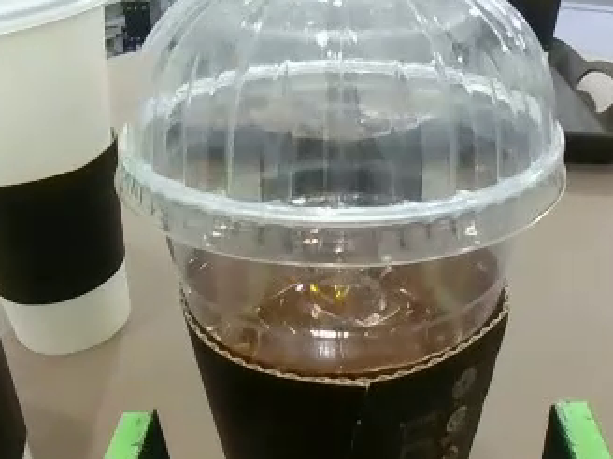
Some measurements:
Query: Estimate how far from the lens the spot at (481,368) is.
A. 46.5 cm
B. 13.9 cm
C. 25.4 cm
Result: B. 13.9 cm
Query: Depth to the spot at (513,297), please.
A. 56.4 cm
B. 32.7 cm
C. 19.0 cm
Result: B. 32.7 cm
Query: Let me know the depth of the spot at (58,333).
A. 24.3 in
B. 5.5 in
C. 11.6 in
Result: C. 11.6 in
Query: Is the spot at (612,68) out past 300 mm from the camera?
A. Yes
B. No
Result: A. Yes
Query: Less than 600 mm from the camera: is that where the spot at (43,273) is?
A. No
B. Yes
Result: B. Yes
